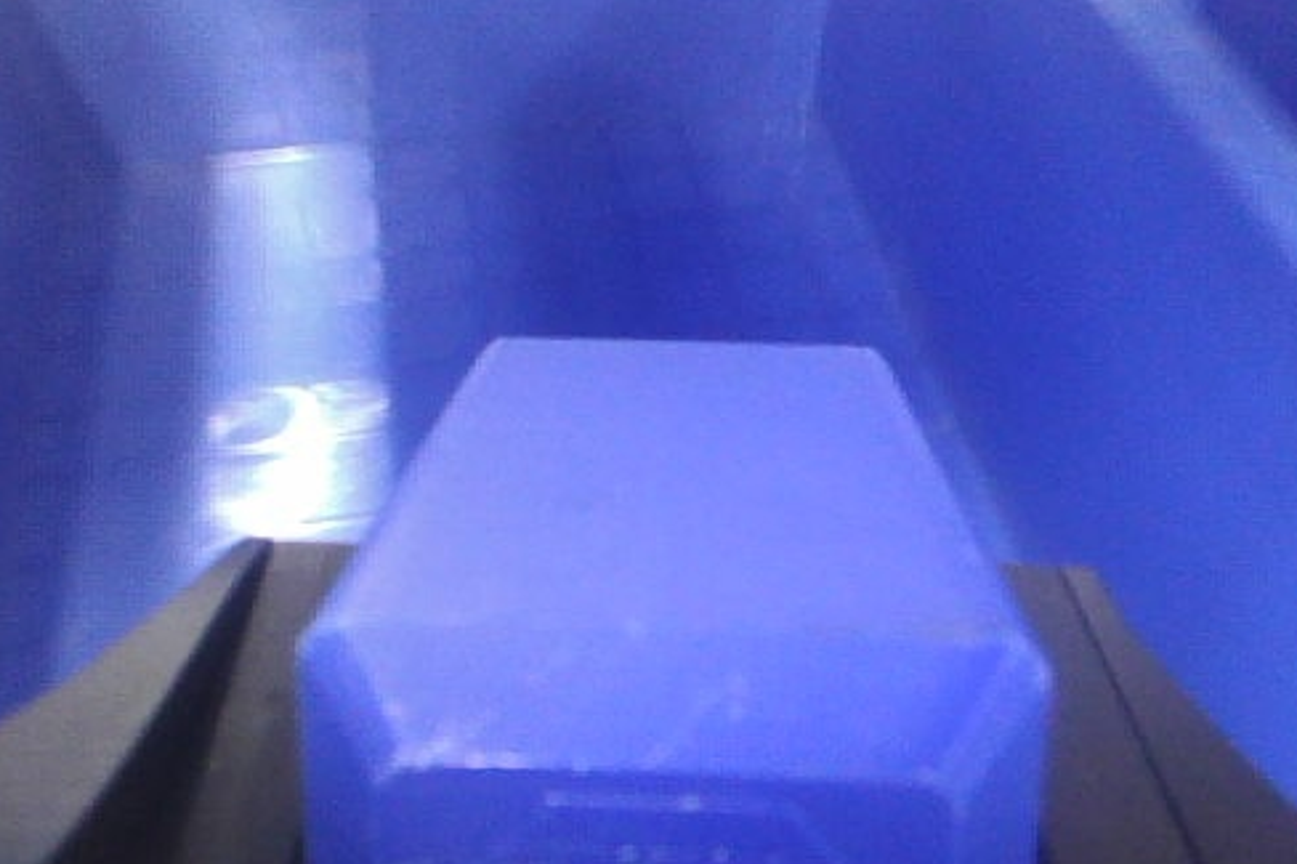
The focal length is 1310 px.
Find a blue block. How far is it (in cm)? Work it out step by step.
Location: (676, 681)
Opposite edges: (304, 695), (1045, 700)
Span in pixels = sqrt((1045 - 304)**2 + (700 - 695)**2) = 741 px
True span ~ 4.2 cm
Distance from the camera = focal length * true span / span in pixels = 1310 * 4.2 / 741 = 7.4 cm
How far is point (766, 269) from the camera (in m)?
0.48
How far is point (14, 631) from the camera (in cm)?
37.8
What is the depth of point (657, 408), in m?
0.11
